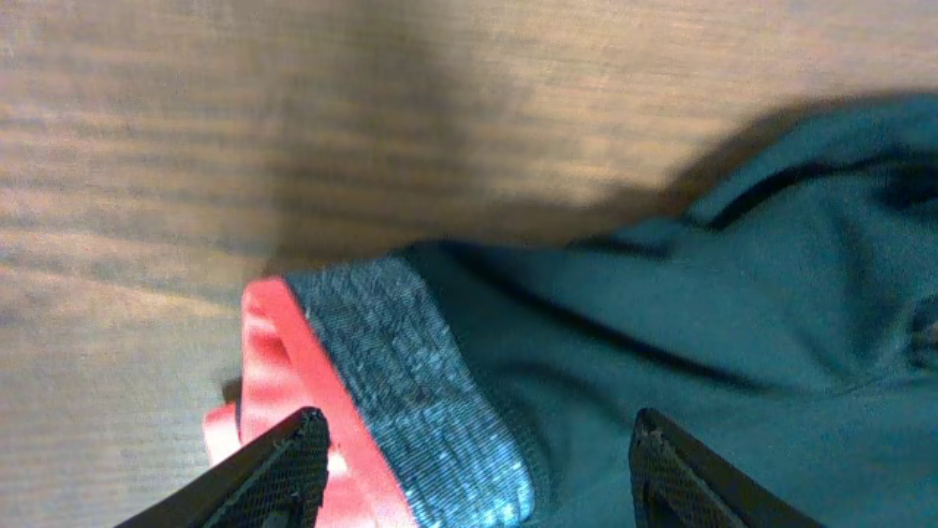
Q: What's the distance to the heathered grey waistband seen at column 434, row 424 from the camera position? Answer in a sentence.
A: The heathered grey waistband has a depth from the camera of 13.3 cm.
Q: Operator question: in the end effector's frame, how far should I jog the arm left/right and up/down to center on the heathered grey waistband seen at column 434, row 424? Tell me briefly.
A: Move 1.0 cm left and 2.6 cm down.
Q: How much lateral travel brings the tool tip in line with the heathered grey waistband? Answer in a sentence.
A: The arm's lateral step to align the jaws with the heathered grey waistband is 1.0 cm left.
